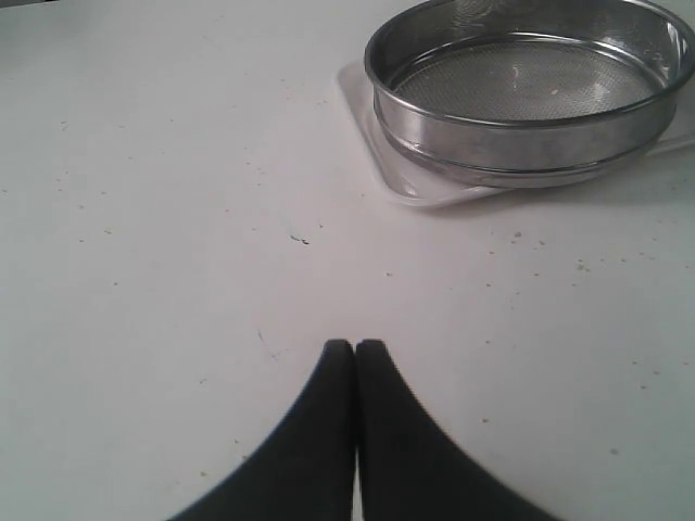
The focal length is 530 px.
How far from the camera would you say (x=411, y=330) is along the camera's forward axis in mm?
270

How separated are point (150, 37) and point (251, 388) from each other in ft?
1.466

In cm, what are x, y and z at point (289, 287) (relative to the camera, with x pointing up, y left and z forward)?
(-2.8, 3.2, 30.0)

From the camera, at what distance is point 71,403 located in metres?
0.260

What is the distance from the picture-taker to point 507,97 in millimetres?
401

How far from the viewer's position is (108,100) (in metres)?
0.477

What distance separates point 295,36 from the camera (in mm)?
533

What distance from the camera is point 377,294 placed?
0.290 m

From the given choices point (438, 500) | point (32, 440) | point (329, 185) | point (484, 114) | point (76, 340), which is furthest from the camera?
point (484, 114)

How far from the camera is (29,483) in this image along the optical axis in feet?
0.762

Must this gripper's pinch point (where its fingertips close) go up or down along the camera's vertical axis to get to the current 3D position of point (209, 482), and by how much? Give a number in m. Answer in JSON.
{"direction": "down", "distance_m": 0.071}

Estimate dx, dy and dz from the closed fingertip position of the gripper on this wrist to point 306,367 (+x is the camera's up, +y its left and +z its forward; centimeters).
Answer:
(-3.2, 2.1, 14.1)

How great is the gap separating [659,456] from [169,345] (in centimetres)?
22.7

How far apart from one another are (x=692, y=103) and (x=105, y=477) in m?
0.419

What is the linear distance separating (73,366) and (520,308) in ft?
0.755

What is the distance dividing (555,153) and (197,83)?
0.325m

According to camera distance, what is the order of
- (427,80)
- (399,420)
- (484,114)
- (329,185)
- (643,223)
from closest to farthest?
(399,420) → (643,223) → (329,185) → (484,114) → (427,80)

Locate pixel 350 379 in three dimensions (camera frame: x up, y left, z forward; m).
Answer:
(-0.026, -0.001, 0.096)

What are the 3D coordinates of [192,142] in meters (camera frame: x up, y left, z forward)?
(0.073, 0.119, 0.416)

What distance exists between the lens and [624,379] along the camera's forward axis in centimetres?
24.1

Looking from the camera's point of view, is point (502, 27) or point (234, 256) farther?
point (502, 27)

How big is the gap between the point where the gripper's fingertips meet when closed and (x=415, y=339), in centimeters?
15.2

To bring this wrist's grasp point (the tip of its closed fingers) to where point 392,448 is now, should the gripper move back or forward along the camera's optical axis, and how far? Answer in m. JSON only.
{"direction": "back", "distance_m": 0.045}

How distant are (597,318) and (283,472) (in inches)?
9.33

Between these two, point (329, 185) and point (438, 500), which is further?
point (329, 185)

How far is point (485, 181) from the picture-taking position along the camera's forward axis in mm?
320

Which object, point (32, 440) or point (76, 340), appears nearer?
point (32, 440)
